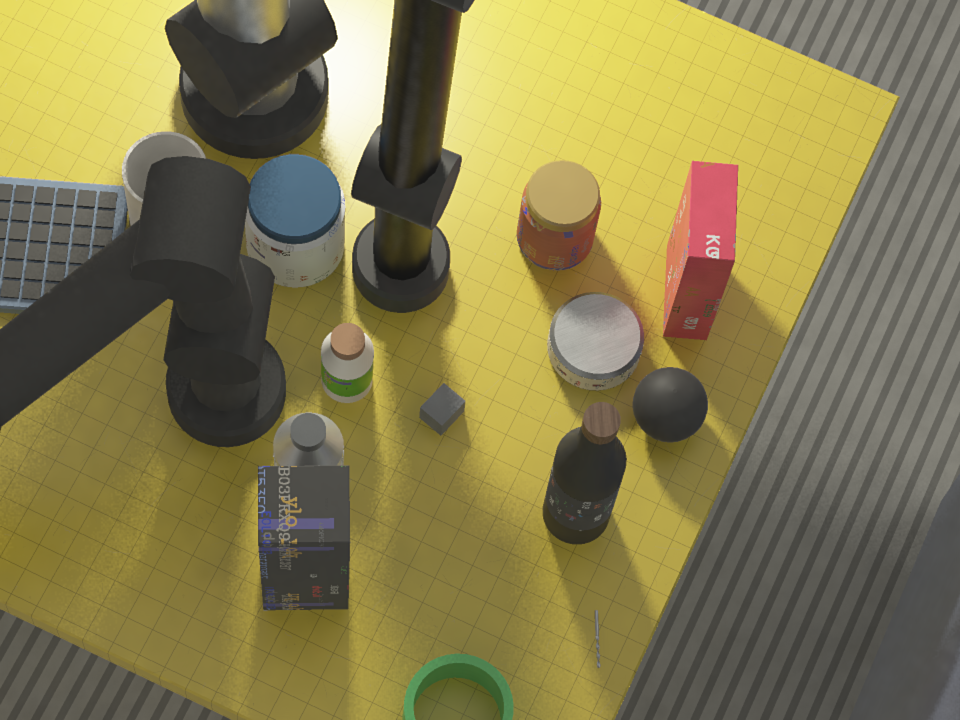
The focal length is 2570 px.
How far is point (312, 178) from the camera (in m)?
2.26
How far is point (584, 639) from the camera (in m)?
2.23
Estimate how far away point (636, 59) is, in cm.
244.5
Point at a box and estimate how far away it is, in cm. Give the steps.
Location: (304, 537)
Edge pixels: (258, 537), (349, 537)
Size in the image = 349 − 258 = 91 px
Actual size ≈ 7.2 cm
Depth = focal length × actual size / size in the image = 2570 × 7.2 / 91 = 203.3 cm
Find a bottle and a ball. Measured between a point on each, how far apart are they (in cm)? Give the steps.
Bottle: at (585, 477), depth ≈ 211.8 cm
Ball: at (670, 404), depth ≈ 224.5 cm
Gap in the image plane ≈ 9.8 cm
Depth gap = 224.5 − 211.8 = 12.7 cm
Straight-line distance = √(gap in the image plane² + depth gap²) = √(9.8² + 12.7²) = 16.0 cm
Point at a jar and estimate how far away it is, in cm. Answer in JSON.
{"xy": [296, 220], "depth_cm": 224.7}
